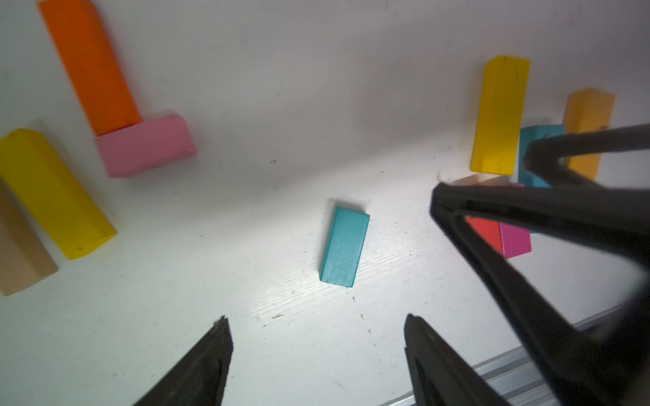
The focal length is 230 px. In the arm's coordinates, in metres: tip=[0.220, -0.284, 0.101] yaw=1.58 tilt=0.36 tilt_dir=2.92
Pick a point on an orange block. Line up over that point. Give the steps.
Orange block: pixel (73, 21)
Where the gripper would land: (312, 250)
Error right in the picture: about -0.157 m
Error up in the picture: about 0.152 m
Picture right, in the arm's axes = (cos(yaw), sin(yaw)) = (cos(1.58), sin(1.58)) = (-0.009, 1.000)
Picture up, in the arm's axes = (-sin(yaw), cos(yaw)) = (-1.000, -0.009)
Move = error right * picture right + error up * picture up = -0.157 * (-0.009, 1.000) + 0.152 * (-1.000, -0.009) = (-0.151, -0.158) m
New position = tip + move = (0.220, -0.284) + (-0.151, -0.158) = (0.069, -0.442) m
Distance to move = sqrt((-0.151)^2 + (-0.158)^2) = 0.219 m
Lined up already (within 0.02 m)? 0.219 >= 0.02, so no
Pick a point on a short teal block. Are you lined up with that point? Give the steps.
Short teal block: pixel (346, 234)
Where the gripper would land: (312, 250)
Error right in the picture: about 0.027 m
Error up in the picture: about 0.014 m
Picture right, in the arm's axes = (cos(yaw), sin(yaw)) = (cos(1.58), sin(1.58)) = (-0.009, 1.000)
Picture up, in the arm's axes = (-sin(yaw), cos(yaw)) = (-1.000, -0.009)
Move = error right * picture right + error up * picture up = 0.027 * (-0.009, 1.000) + 0.014 * (-1.000, -0.009) = (-0.014, 0.027) m
New position = tip + move = (0.220, -0.284) + (-0.014, 0.027) = (0.206, -0.257) m
Distance to move = sqrt((-0.014)^2 + 0.027^2) = 0.030 m
Lined up (within 0.02 m)? 0.030 >= 0.02, so no
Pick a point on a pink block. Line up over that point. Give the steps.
Pink block: pixel (152, 142)
Where the gripper would land: (312, 250)
Error right in the picture: about -0.110 m
Error up in the picture: about 0.079 m
Picture right, in the arm's axes = (cos(yaw), sin(yaw)) = (cos(1.58), sin(1.58)) = (-0.009, 1.000)
Picture up, in the arm's axes = (-sin(yaw), cos(yaw)) = (-1.000, -0.009)
Move = error right * picture right + error up * picture up = -0.110 * (-0.009, 1.000) + 0.079 * (-1.000, -0.009) = (-0.078, -0.111) m
New position = tip + move = (0.220, -0.284) + (-0.078, -0.111) = (0.142, -0.395) m
Distance to move = sqrt((-0.078)^2 + (-0.111)^2) = 0.136 m
Lined up already (within 0.02 m)? 0.136 >= 0.02, so no
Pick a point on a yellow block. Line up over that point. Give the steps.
Yellow block: pixel (506, 69)
Where the gripper would land: (312, 250)
Error right in the picture: about 0.152 m
Error up in the picture: about 0.135 m
Picture right, in the arm's axes = (cos(yaw), sin(yaw)) = (cos(1.58), sin(1.58)) = (-0.009, 1.000)
Picture up, in the arm's axes = (-sin(yaw), cos(yaw)) = (-1.000, -0.009)
Move = error right * picture right + error up * picture up = 0.152 * (-0.009, 1.000) + 0.135 * (-1.000, -0.009) = (-0.136, 0.151) m
New position = tip + move = (0.220, -0.284) + (-0.136, 0.151) = (0.084, -0.133) m
Distance to move = sqrt((-0.136)^2 + 0.151^2) = 0.203 m
Lined up already (within 0.02 m)? 0.203 >= 0.02, so no
